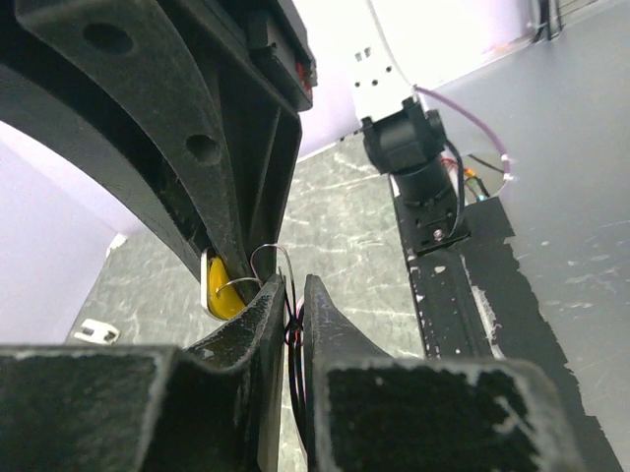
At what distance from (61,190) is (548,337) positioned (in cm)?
98.4

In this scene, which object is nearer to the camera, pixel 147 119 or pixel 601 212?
pixel 147 119

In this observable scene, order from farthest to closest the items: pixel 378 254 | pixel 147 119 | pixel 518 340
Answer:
pixel 378 254 > pixel 518 340 > pixel 147 119

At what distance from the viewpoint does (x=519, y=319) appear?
0.358 metres

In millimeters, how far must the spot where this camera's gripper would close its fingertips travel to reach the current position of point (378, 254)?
363

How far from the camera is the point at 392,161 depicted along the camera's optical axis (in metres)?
0.427

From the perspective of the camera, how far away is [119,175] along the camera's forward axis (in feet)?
0.337

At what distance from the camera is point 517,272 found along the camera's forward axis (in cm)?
38.8

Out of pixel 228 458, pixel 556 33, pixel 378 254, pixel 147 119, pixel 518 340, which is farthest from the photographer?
pixel 556 33

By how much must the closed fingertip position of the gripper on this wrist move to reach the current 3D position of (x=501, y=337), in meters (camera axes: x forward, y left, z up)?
(0.207, -0.173, -0.073)

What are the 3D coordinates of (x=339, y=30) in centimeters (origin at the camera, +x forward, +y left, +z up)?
(36.5, -2.4, 19.8)

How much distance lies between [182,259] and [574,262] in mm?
381

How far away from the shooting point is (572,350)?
32.2cm

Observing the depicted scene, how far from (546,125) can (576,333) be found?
0.294m

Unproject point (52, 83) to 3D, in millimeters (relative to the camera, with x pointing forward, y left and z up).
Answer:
(78, 54, 32)

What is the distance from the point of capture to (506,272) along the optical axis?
0.394m

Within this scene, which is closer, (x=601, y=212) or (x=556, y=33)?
(x=601, y=212)

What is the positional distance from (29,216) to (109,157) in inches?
35.24

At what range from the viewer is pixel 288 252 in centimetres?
59.7

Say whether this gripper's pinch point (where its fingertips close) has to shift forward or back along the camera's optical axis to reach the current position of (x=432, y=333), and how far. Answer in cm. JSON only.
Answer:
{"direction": "forward", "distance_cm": 24.7}

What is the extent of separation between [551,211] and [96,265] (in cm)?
93.3

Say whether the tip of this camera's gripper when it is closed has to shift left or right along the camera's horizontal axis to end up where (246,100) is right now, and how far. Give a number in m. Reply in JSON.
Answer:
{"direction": "left", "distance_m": 0.022}

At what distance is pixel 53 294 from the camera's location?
2.650 ft

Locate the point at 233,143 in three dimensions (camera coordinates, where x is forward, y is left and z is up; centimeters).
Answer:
(11.9, 2.5, 3.0)

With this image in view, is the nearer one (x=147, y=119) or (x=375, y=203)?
(x=147, y=119)

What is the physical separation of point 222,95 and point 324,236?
47.3cm

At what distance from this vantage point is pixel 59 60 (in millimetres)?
79
